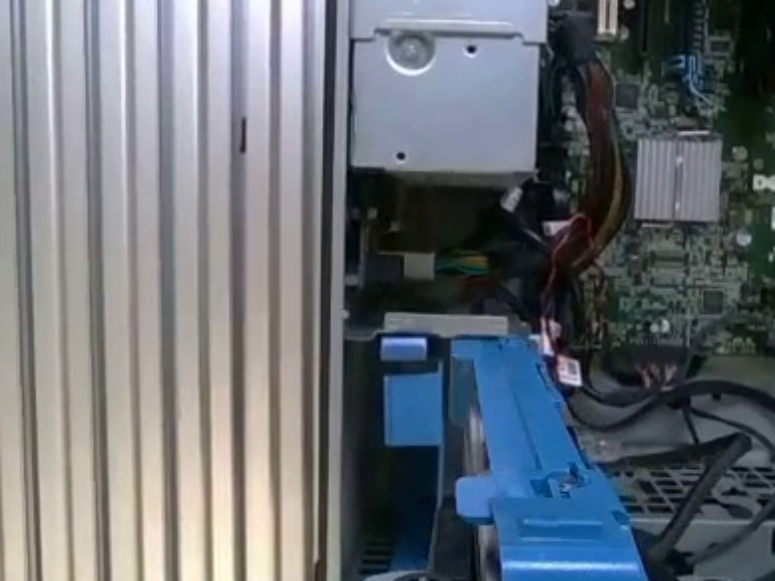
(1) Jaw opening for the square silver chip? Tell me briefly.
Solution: 4.6 centimetres or so.
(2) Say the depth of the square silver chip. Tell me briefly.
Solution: The depth is 40.9 centimetres.
